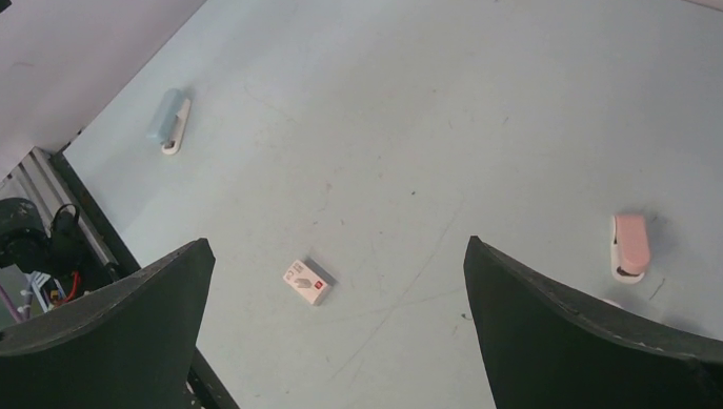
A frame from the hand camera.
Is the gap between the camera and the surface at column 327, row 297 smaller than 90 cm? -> yep
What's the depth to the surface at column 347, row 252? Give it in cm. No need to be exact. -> 55 cm
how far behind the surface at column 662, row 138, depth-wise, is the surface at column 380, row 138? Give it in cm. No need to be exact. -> 11 cm
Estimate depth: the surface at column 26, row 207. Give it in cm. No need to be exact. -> 60 cm
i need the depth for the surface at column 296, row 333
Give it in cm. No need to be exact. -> 54 cm
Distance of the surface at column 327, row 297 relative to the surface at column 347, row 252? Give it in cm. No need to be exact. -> 6 cm
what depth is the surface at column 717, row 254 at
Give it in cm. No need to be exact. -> 43 cm
